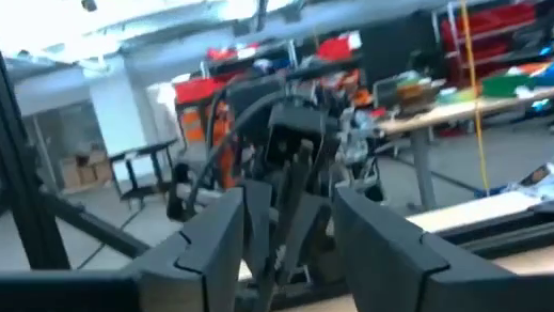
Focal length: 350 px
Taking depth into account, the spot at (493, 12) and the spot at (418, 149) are 2.71 metres apart.
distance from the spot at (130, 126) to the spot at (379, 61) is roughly 3.34 metres
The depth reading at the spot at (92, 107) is 4.33 metres.
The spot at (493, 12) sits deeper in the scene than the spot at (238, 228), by 3.91 metres.
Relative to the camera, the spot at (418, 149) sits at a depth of 2.41 metres.
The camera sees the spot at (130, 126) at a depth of 4.43 metres.
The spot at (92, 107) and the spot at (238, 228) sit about 4.94 metres from each other.
